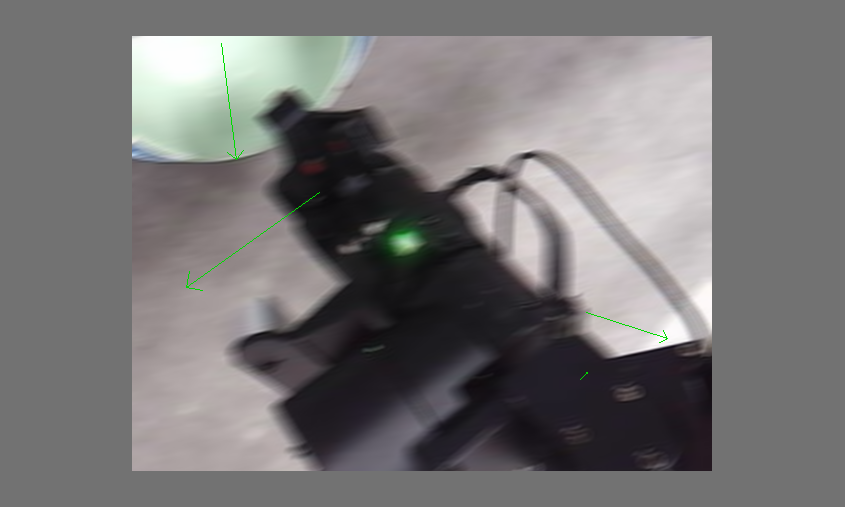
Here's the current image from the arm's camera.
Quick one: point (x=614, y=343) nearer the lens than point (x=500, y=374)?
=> no
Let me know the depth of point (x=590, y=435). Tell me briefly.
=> About 0.255 metres from the camera.
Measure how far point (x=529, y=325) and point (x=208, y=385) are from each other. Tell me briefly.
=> Best guess: 0.395 metres.
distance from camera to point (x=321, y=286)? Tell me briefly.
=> Close to 0.583 metres.
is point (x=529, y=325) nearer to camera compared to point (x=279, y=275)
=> yes
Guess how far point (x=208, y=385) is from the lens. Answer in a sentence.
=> The depth is 0.603 metres.
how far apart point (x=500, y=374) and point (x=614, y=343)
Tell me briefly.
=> Looks like 0.603 metres.
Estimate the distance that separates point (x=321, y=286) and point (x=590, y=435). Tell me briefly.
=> Roughly 0.356 metres.
